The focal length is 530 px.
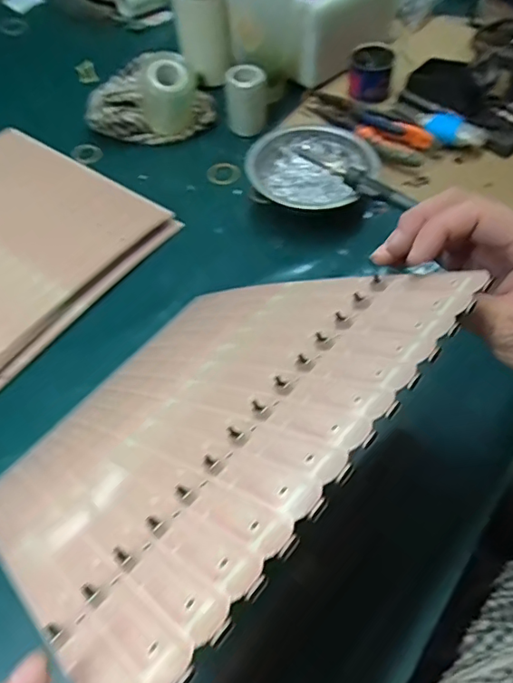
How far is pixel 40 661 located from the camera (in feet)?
0.548

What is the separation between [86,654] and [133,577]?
30 mm

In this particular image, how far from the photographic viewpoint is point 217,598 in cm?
17.9

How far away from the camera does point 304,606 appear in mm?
356

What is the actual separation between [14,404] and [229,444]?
26.2cm

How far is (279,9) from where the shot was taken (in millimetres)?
567

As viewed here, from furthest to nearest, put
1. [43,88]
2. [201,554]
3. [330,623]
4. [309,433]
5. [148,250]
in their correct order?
1. [43,88]
2. [148,250]
3. [330,623]
4. [309,433]
5. [201,554]

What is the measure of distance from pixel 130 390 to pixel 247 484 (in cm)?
18.0

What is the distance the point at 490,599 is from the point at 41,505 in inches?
14.74

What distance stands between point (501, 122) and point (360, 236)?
0.728 feet

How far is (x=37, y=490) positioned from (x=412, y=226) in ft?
0.875

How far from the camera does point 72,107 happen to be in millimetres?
660

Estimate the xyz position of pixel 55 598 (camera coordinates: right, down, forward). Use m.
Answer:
(-0.084, 0.107, 0.223)

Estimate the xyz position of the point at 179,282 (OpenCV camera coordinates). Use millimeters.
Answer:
(-73, -56, 499)

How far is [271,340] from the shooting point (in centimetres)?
31.6

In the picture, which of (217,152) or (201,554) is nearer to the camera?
(201,554)

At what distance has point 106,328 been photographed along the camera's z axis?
0.476 metres

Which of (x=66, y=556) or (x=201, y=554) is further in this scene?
(x=66, y=556)

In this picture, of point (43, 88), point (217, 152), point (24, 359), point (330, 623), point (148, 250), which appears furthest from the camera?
point (43, 88)

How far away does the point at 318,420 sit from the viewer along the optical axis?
0.755ft

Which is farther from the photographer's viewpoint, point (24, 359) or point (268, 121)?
point (268, 121)

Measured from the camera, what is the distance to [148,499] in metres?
0.247

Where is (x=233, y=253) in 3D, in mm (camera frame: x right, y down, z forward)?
(-22, -86, 519)
